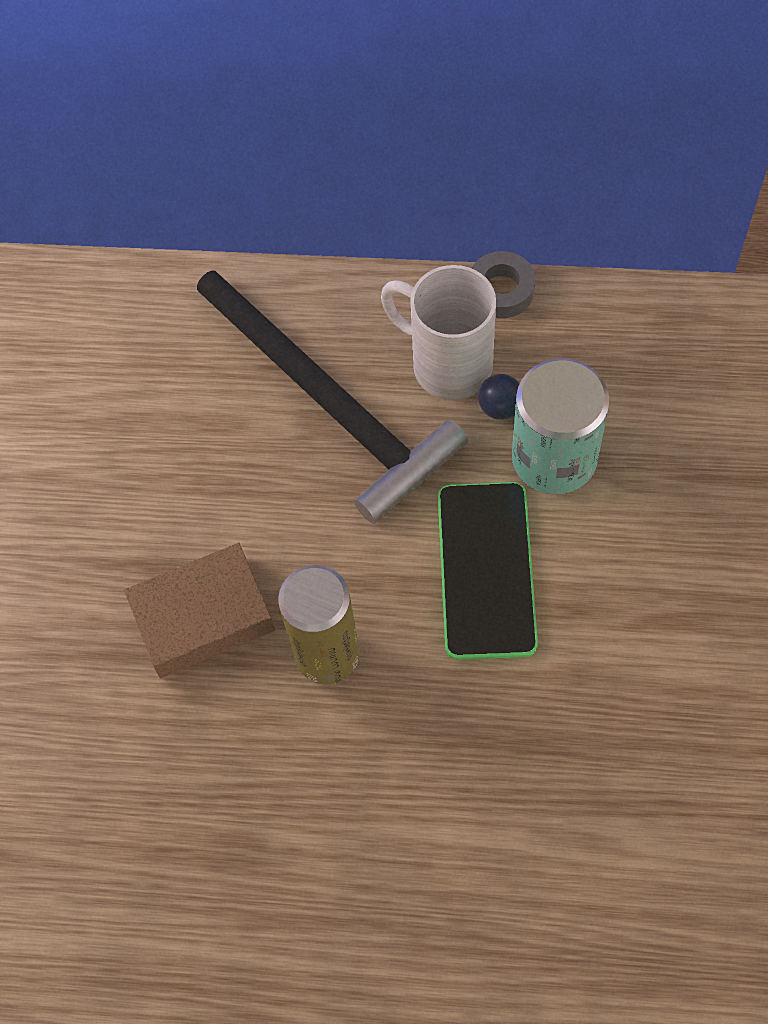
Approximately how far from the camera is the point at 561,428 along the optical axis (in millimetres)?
1158

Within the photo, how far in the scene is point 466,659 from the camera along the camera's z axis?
3.923 ft

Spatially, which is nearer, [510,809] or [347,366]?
[510,809]

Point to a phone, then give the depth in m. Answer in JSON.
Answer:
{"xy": [486, 571], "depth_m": 1.220}

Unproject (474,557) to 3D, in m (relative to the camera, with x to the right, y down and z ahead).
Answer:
(0.076, 0.038, 1.226)

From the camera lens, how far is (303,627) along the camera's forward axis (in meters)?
1.075

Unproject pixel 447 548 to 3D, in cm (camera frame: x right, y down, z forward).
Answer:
(5.3, 3.1, 123.0)

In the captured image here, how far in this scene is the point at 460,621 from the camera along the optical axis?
1.202 meters

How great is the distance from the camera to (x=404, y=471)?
1241 millimetres

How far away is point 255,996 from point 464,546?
1.296 ft

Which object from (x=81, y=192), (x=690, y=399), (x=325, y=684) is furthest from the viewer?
(x=81, y=192)

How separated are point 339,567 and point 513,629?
156 mm

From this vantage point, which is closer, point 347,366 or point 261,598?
point 261,598

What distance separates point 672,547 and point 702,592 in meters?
0.046

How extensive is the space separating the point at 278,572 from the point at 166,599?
0.099 m

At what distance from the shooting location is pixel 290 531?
1.252 m

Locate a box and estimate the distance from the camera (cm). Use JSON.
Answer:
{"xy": [199, 610], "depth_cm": 119.1}

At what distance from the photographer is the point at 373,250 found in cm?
182.5

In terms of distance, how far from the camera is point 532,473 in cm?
123.0
